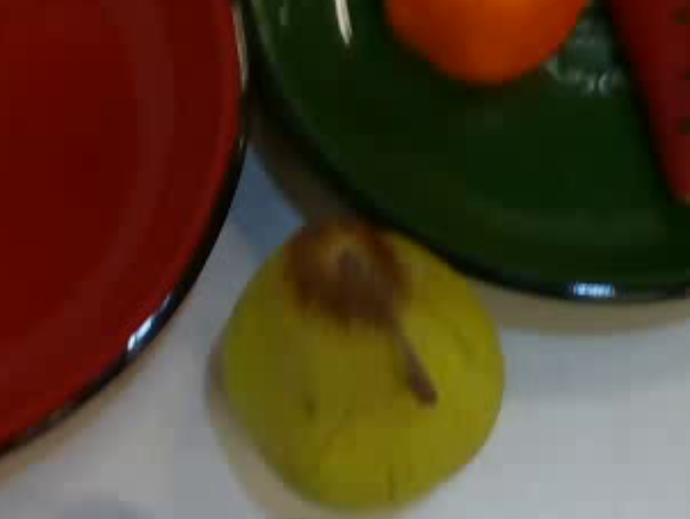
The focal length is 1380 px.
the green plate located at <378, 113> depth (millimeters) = 442
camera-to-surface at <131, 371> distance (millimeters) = 411
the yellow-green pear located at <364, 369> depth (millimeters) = 344
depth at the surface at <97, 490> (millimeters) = 400
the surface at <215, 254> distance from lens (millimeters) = 428
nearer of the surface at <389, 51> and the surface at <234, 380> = surface at <234, 380>
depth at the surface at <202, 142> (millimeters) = 416
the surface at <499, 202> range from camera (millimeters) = 435
